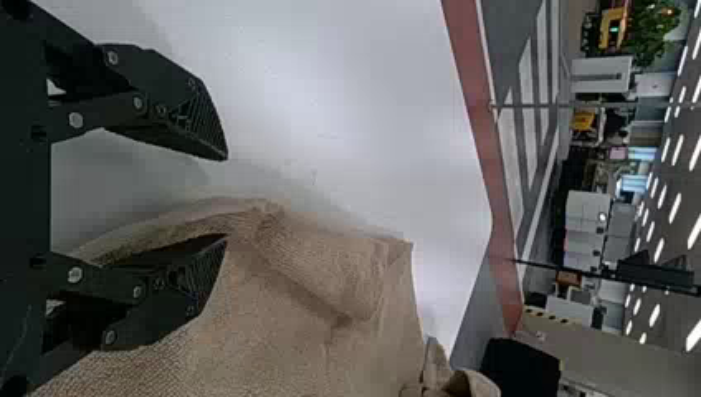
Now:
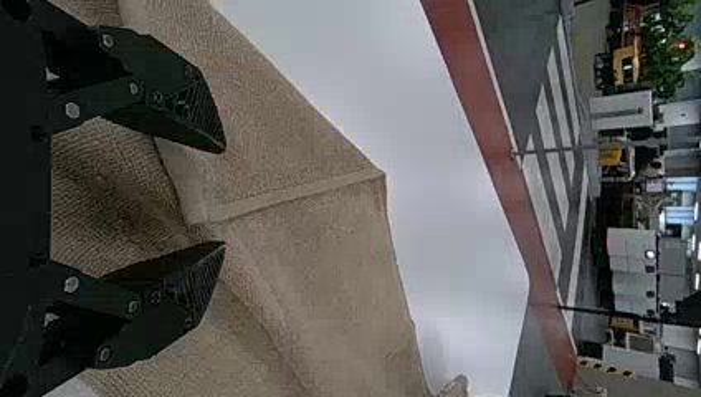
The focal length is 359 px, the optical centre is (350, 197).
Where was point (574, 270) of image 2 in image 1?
[532, 227]
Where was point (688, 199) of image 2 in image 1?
[644, 168]
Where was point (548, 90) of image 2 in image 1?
[533, 44]
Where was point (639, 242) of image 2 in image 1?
[594, 205]
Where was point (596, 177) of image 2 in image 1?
[566, 140]
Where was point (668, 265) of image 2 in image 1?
[616, 228]
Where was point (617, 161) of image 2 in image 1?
[588, 126]
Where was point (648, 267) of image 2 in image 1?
[599, 228]
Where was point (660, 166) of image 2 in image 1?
[626, 135]
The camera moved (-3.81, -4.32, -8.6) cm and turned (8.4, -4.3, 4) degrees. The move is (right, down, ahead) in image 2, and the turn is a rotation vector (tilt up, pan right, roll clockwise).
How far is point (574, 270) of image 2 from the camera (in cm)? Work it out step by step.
Match in image 1: (532, 227)
Lens distortion: small
Corrected for the turn = (532, 227) rotated by (-8.4, 4.3, -4) degrees = (575, 269)
Shift in x = 575 - 574 = 1 px, too small to triangulate
Estimated depth ≈ 581.5 cm
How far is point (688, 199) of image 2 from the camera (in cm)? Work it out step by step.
Match in image 1: (644, 168)
Lens distortion: small
Corrected for the turn = (644, 168) rotated by (-8.4, 4.3, -4) degrees = (689, 198)
Shift in x = 689 - 688 = 1 px, too small to triangulate
Estimated depth ≈ 818.0 cm
